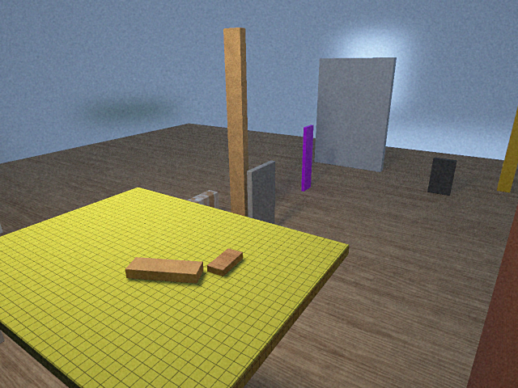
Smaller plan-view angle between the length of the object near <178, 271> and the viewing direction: 82 degrees
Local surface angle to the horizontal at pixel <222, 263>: 1 degree
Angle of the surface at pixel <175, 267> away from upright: 90 degrees
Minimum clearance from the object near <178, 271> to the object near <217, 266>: 0.9 cm
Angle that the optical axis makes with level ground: 21 degrees
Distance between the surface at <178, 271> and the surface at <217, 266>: 8.2 cm
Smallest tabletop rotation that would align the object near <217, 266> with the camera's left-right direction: 62 degrees
